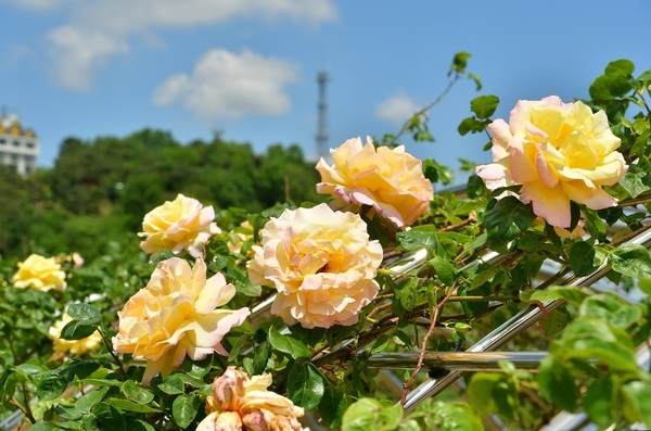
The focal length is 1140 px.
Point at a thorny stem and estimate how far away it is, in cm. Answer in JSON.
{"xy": [425, 342], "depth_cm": 107.0}
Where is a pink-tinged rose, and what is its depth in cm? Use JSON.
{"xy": [554, 157], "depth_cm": 105.4}
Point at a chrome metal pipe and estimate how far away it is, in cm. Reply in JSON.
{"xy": [457, 360], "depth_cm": 103.5}
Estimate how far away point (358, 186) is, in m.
1.293
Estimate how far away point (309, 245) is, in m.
1.139
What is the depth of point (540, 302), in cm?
111.4
